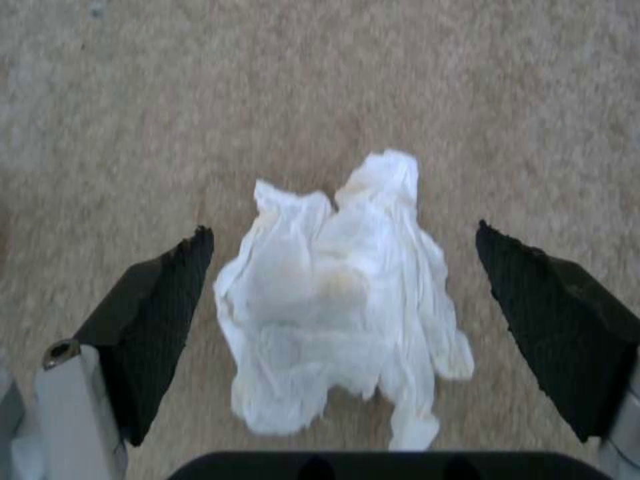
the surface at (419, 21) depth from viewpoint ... 0.20 metres
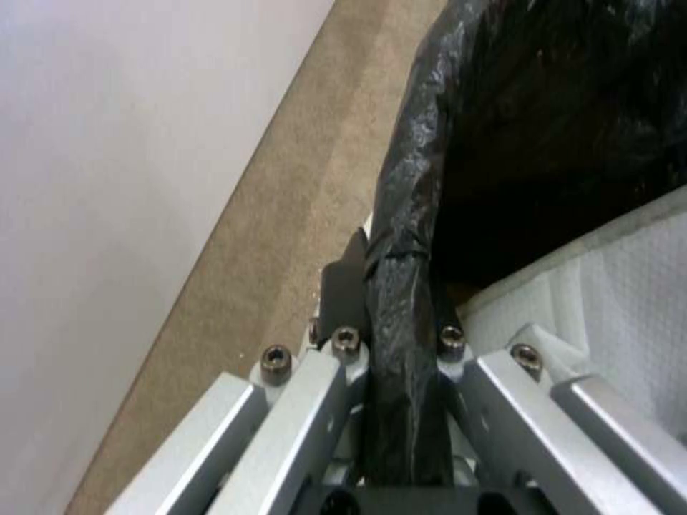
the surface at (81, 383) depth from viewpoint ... 0.40 metres
